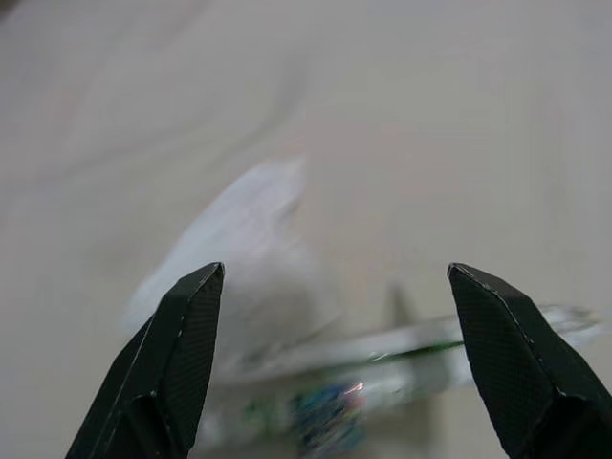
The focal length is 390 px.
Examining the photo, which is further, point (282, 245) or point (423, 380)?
point (282, 245)

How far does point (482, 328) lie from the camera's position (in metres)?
0.088

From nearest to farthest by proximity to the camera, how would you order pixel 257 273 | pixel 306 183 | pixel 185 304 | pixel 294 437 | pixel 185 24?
pixel 185 304
pixel 294 437
pixel 257 273
pixel 306 183
pixel 185 24

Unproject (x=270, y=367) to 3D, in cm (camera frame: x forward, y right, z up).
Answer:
(14.9, -1.4, -5.5)

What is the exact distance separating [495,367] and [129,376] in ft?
0.238

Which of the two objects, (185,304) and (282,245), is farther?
(282,245)

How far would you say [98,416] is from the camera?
0.061 meters

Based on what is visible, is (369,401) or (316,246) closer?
(369,401)

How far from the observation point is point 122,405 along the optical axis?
6.2cm

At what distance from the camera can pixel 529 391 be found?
70 millimetres

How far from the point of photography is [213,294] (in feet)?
0.333

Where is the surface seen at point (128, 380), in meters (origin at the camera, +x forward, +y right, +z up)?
(0.067, -0.031, -0.027)

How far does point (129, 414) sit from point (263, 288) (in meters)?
0.101

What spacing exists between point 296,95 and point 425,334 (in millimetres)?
148

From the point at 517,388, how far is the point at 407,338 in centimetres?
8.3

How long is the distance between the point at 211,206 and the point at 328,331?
8.2 centimetres

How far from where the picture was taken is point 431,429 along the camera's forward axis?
0.468 feet

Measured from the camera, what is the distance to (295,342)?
6.02 inches

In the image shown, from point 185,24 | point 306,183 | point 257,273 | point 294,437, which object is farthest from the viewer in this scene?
point 185,24

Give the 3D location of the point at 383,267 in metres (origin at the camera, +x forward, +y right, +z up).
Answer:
(0.172, 0.034, -0.018)

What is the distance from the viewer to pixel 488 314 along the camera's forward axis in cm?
8.6

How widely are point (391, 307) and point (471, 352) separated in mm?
70

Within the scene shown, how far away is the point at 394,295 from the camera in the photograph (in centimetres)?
16.6
